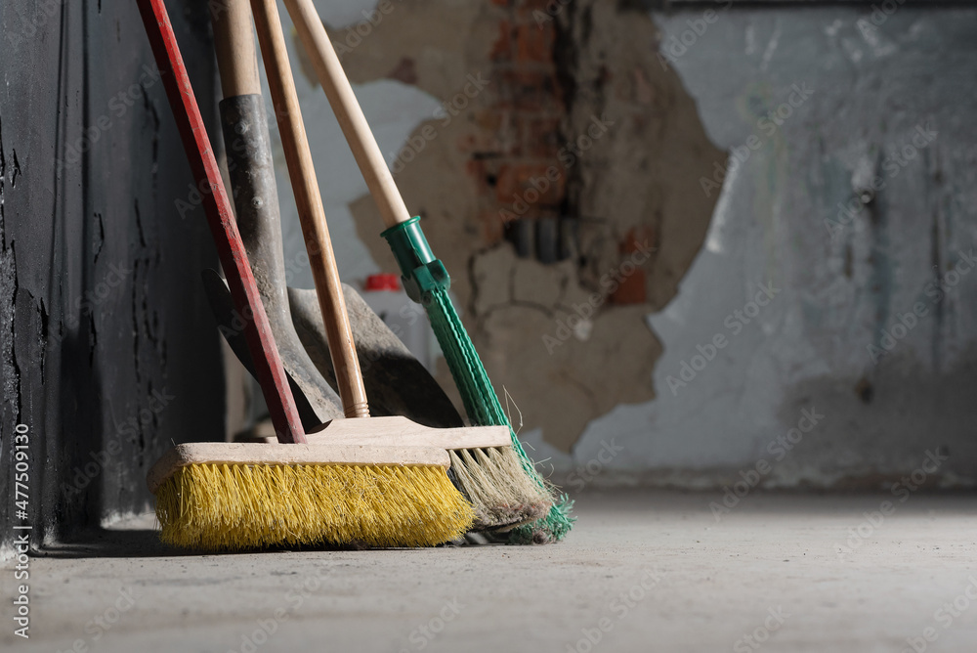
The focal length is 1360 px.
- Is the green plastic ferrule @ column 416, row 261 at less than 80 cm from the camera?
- No
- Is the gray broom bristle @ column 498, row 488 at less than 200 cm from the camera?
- Yes
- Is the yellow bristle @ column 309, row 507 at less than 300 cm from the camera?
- Yes
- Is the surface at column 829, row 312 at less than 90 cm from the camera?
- No
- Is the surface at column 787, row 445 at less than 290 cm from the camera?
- Yes
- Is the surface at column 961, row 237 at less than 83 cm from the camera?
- No
